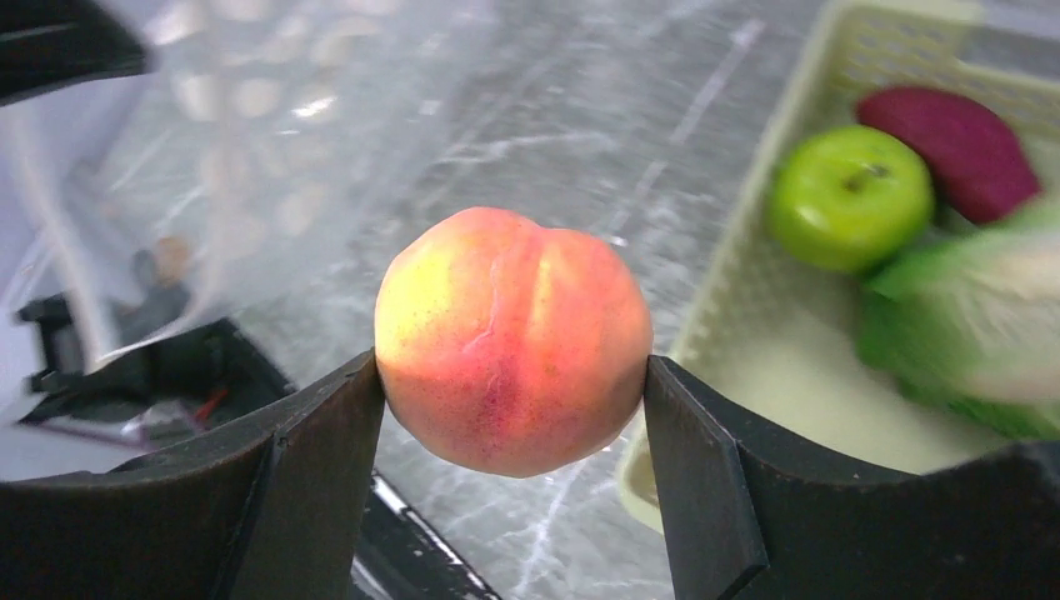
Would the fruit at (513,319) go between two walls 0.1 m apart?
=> yes
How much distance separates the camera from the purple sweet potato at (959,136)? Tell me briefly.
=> 0.282 m or so.
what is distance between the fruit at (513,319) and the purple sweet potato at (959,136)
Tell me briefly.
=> Approximately 0.289 m.
